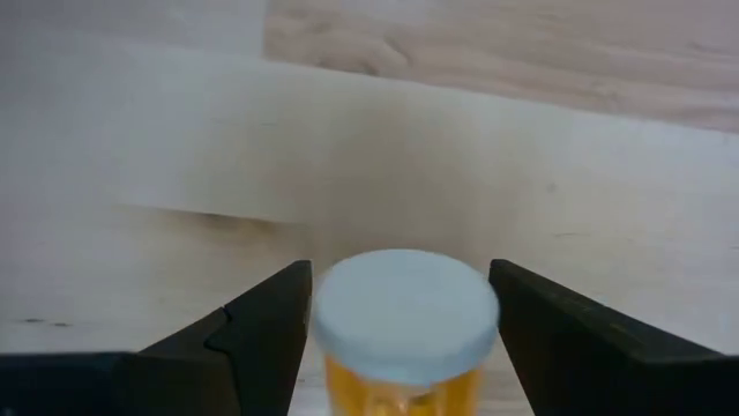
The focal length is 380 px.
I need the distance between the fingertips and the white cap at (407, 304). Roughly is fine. approximately 18 millimetres
